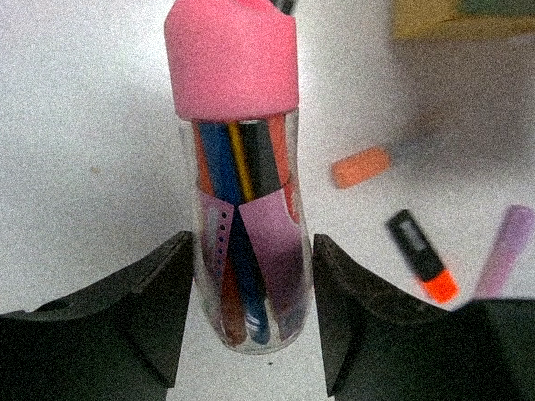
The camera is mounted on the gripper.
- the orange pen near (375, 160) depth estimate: 11.9 inches
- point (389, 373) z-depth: 2.3 inches
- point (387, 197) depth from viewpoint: 13.0 inches
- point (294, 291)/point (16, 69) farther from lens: point (16, 69)
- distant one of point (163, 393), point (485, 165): point (485, 165)
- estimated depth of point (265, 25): 4.0 inches
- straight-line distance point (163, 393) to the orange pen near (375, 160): 9.7 inches
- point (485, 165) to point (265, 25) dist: 12.8 inches
